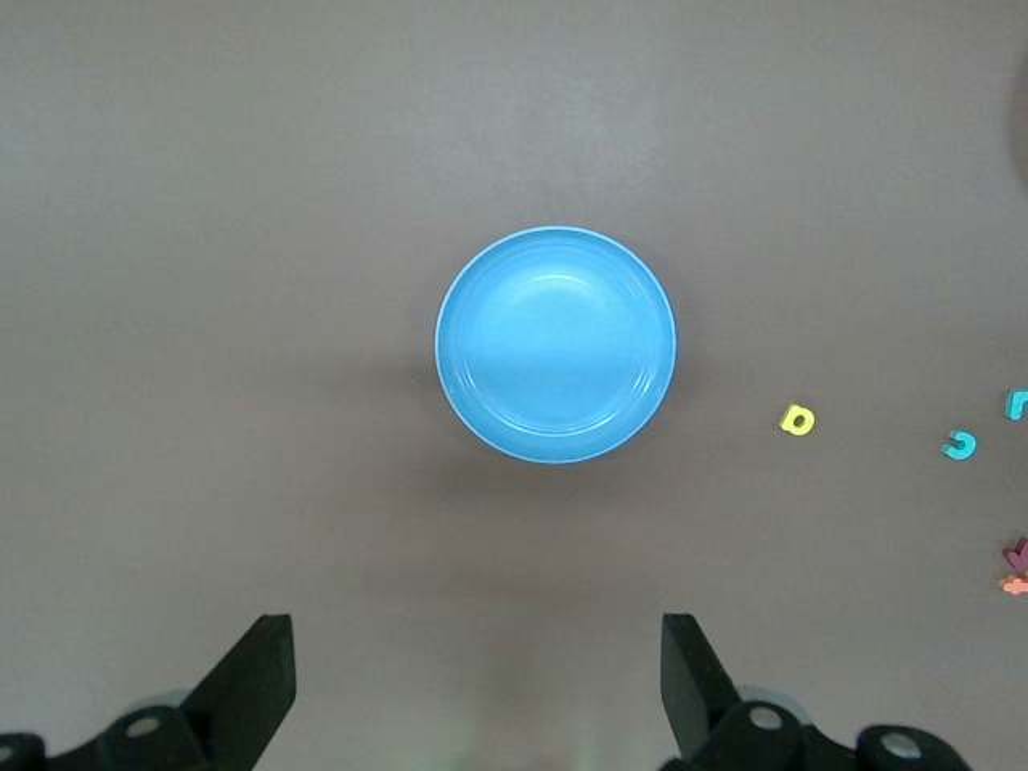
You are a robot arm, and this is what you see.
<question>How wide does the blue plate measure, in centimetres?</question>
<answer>19.8</answer>
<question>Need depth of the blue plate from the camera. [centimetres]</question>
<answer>52.9</answer>
